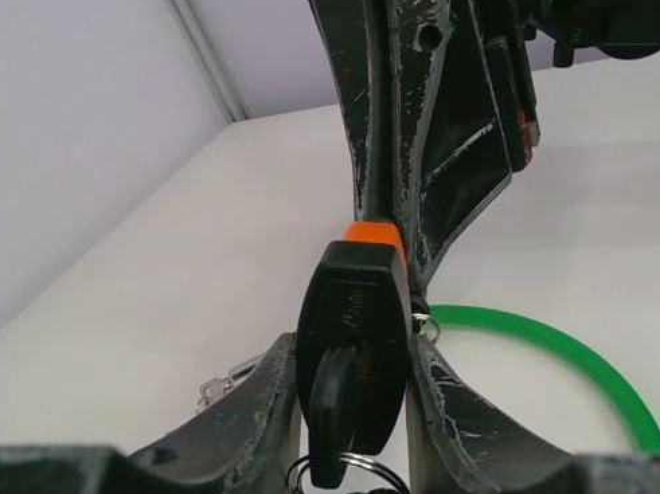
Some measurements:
which one closer to camera, the spot at pixel (332,6) or the spot at pixel (459,426)? Answer in JSON. -> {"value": "spot at pixel (459,426)"}
I'd like the distance from the camera to the spot at pixel (378,128). Answer in millimetres. Answer in JSON. -> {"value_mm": 190}
At what distance from the camera does the spot at pixel (448,218) appear? Answer in millimetres. Answer in JSON. -> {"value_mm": 201}
camera to the spot at pixel (616,236) distance pls
Answer in millimetres. Answer in JSON. -> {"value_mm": 396}
What is the distance between the camera and the spot at pixel (65,188)? Answer in millimetres. Answer in JSON. -> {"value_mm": 732}
Not the pixel distance, the real one: how far is the spot at pixel (332,6) from the spot at pixel (65,188)? Answer in millimetres. Answer in JSON. -> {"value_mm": 623}
Report the depth value at the spot at pixel (554,406). Answer in millimetres. Answer in JSON. -> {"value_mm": 305}
